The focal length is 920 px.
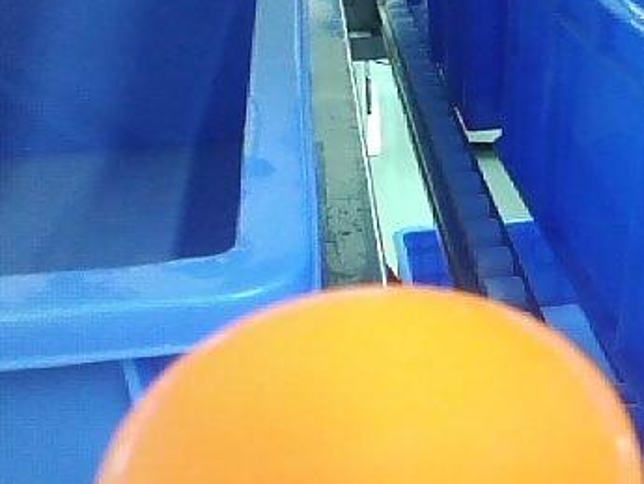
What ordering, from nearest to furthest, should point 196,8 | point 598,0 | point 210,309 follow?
point 210,309, point 598,0, point 196,8

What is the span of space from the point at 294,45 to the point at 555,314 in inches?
10.81

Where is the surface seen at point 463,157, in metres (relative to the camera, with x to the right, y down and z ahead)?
(0.095, -0.057, 0.619)

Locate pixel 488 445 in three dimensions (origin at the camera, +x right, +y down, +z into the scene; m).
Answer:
(0.014, 0.018, 0.078)

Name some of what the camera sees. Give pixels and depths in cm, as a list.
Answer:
- orange cylinder [368,479]: 7.6 cm
- roller track [450,199]: 60.7 cm
- low blue bin [49,299]: 18.8 cm

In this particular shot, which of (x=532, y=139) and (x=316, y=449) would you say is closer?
(x=316, y=449)

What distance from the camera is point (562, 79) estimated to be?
45.4 cm

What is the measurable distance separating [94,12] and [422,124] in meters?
0.230

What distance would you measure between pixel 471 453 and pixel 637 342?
0.338 metres

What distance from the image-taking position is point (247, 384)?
0.087 m

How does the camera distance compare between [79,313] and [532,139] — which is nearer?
[79,313]

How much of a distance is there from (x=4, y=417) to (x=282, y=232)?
0.236 feet

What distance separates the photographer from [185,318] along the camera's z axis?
18.3 centimetres

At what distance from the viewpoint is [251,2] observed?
0.606 metres

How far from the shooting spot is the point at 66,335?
0.185 metres

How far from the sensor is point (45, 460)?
8.30 inches

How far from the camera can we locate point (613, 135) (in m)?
0.387

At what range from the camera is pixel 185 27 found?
61.3 cm
